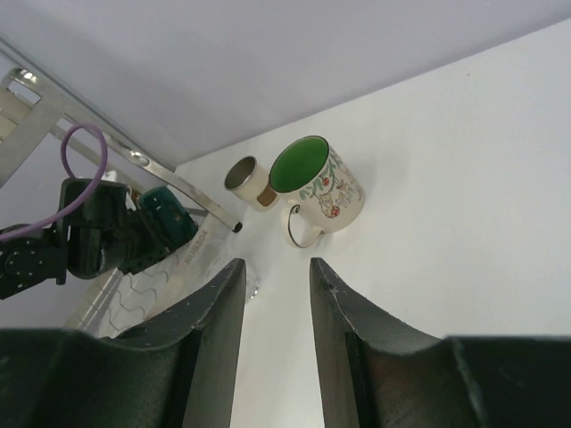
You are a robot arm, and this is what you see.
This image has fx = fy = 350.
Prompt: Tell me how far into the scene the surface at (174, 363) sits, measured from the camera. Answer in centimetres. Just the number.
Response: 5.1

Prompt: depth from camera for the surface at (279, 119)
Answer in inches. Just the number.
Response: 31.4

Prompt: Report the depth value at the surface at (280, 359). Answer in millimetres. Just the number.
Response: 460

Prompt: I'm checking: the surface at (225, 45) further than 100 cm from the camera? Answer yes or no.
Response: No

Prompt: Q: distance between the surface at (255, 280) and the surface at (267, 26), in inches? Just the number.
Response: 17.5

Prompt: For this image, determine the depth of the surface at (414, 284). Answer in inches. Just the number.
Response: 16.0

